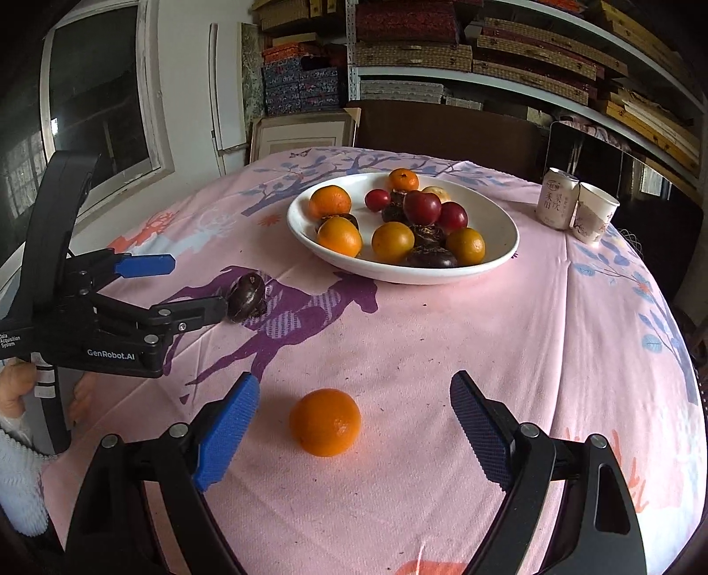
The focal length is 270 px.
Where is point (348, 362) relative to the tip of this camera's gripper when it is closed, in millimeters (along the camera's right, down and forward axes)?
(-6, 5, 52)

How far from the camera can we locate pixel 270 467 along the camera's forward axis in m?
0.123

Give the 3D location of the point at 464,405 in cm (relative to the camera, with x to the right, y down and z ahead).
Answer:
(4.3, 4.1, 9.7)

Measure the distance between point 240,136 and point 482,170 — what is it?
1.393 m

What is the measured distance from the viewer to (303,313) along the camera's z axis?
216 millimetres

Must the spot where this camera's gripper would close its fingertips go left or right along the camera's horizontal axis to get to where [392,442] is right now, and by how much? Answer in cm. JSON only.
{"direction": "right", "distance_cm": 1.9}

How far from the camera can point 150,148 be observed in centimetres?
90.1

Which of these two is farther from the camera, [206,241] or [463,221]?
[206,241]

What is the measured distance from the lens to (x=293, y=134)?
3.966ft

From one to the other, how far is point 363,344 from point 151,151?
1475 millimetres

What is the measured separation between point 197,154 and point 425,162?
1231mm

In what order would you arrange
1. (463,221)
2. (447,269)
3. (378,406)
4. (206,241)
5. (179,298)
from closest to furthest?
(378,406) < (447,269) < (179,298) < (463,221) < (206,241)

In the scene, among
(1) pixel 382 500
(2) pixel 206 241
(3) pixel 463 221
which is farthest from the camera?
(2) pixel 206 241

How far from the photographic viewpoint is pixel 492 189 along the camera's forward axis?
439 millimetres

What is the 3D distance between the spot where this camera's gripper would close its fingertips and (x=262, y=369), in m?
0.081

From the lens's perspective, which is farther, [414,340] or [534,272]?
[534,272]

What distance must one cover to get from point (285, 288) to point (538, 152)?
3.842ft

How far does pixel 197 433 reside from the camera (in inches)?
2.72

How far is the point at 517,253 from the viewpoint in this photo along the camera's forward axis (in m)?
0.277

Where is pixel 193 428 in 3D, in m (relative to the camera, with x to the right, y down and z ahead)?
(-0.054, 0.042, 0.071)

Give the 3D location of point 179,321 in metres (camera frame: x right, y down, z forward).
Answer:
(-0.098, 0.011, 0.129)

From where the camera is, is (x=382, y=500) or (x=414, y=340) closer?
(x=382, y=500)

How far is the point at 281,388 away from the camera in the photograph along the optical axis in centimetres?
16.5

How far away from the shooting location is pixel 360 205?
35.0 cm

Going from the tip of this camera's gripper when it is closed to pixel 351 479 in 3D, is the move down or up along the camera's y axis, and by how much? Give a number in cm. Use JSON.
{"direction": "down", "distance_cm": 5.6}

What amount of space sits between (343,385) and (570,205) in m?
0.415

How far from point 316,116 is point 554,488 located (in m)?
1.505
